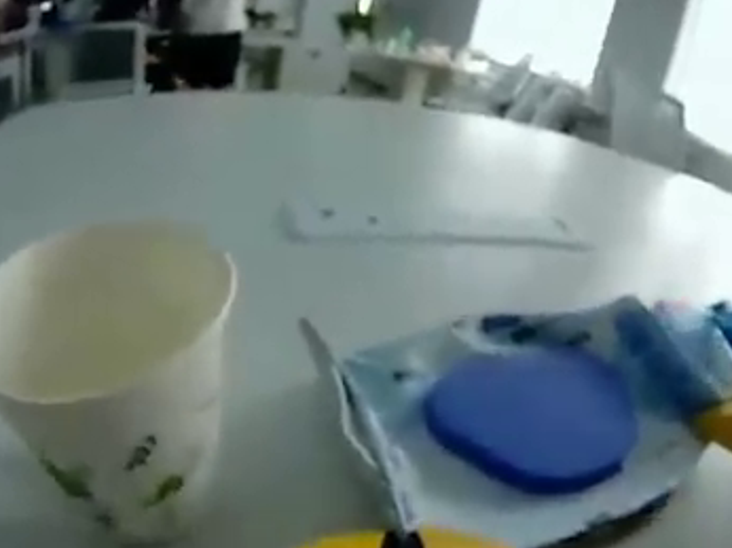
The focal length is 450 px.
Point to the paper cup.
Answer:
(108, 373)

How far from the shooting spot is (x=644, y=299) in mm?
311

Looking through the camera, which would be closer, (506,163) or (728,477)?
(728,477)

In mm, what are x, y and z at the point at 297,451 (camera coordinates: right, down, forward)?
(-26, 63, 152)

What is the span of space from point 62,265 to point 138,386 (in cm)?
5.7

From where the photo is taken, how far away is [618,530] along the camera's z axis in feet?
0.440

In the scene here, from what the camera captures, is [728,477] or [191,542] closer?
[191,542]

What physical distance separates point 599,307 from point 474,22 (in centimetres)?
450.2

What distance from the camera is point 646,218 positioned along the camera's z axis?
0.528 m

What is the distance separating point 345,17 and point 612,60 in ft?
6.330

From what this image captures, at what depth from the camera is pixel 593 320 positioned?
220mm

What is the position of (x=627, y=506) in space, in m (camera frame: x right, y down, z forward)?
(0.100, 0.086, 0.133)

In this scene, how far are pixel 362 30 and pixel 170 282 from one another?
3480mm

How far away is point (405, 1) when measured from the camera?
194.21 inches

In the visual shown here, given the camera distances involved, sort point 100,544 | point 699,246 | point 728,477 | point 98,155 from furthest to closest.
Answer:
point 699,246 > point 98,155 > point 728,477 > point 100,544

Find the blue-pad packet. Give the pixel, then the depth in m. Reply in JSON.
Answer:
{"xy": [538, 419], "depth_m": 0.164}

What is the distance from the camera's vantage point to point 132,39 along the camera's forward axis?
1644 millimetres

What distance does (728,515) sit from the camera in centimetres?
13.8

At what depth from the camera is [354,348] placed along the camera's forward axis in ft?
0.678
